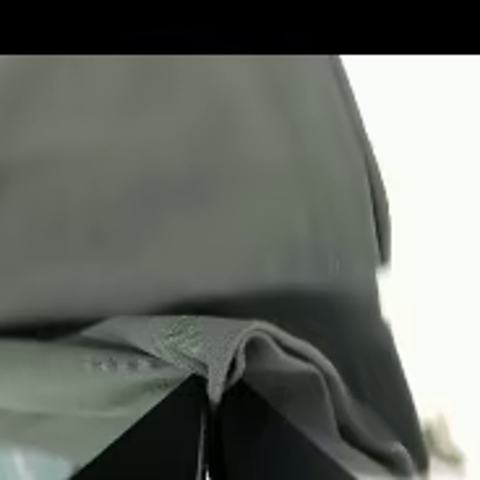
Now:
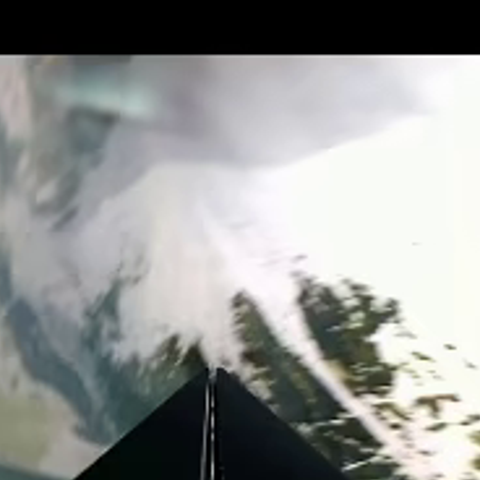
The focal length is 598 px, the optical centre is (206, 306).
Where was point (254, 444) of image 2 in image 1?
on the gripper
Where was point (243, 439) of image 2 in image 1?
on the gripper
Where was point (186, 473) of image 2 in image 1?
on the gripper
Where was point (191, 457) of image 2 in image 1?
on the gripper
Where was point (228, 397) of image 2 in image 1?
on the gripper
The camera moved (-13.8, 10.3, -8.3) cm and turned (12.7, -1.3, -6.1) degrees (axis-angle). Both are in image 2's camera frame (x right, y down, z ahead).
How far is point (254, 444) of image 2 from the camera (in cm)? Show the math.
In image 1: it moves with the camera, so can't triangulate
Estimated depth ≈ 12.5 cm
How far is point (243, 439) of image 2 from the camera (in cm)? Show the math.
In image 1: it moves with the camera, so can't triangulate
Estimated depth ≈ 13.4 cm
